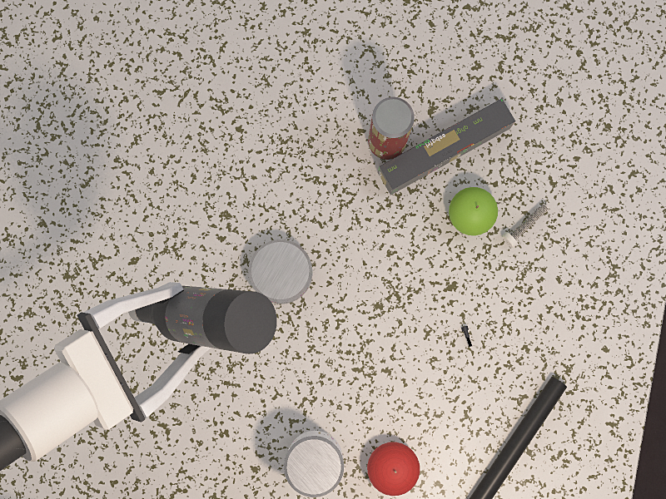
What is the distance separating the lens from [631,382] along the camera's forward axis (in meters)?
1.301

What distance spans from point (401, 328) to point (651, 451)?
3.003 ft

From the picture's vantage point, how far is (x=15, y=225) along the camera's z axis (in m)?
1.323

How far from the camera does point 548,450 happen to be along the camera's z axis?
4.231 ft

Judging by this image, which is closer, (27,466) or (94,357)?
(94,357)

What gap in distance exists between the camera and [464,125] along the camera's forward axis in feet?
4.263

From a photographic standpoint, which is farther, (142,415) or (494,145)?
(494,145)

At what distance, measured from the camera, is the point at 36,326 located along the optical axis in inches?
51.44

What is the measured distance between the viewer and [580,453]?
1.289 m

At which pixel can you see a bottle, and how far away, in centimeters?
(214, 318), 91.8 centimeters

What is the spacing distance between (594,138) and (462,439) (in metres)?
0.455

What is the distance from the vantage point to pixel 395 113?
3.963ft

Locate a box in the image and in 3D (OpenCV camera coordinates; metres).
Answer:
(445,146), at (0.152, -0.138, 1.295)

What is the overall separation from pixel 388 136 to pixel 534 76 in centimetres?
27.8

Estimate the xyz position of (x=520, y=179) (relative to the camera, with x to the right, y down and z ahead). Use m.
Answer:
(0.260, -0.097, 1.335)

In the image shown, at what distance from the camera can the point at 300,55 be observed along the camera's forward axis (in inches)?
53.35

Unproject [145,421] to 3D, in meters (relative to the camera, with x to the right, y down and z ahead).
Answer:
(-0.251, 0.230, 1.292)

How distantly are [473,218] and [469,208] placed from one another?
1.4 cm

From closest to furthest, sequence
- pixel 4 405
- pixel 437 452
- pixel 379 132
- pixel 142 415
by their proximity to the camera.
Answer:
pixel 4 405 → pixel 142 415 → pixel 379 132 → pixel 437 452
